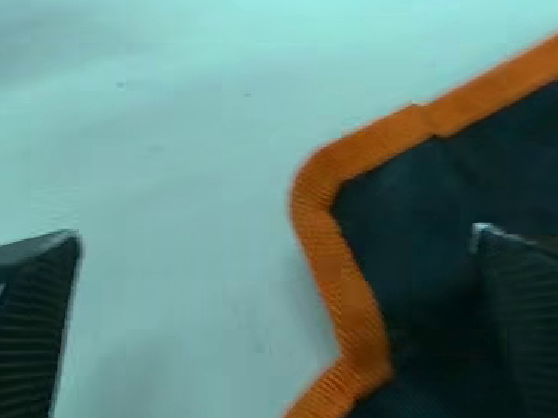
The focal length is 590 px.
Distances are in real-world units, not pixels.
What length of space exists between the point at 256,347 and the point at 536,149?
8.8 cm

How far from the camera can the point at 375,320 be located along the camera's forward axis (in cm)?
12.7

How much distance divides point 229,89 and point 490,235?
4.35 inches

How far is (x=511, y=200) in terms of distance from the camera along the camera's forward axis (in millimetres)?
150

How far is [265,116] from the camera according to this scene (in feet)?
0.604

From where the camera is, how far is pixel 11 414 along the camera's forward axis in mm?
69

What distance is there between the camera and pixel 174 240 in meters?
0.149

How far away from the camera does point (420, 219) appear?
0.138m

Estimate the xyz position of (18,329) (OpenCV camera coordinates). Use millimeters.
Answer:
(-32, 15, 71)

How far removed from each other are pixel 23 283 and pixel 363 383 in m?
0.077

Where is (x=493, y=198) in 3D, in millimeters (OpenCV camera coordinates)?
(52, -3, 148)

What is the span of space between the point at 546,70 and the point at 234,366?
0.115 m

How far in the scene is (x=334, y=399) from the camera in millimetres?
123

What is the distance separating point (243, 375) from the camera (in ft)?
0.420

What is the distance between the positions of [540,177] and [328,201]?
0.194ft

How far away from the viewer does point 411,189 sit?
0.140 m

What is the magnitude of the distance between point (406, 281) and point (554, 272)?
0.052 m

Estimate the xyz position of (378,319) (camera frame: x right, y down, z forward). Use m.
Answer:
(0.021, 0.023, 0.127)
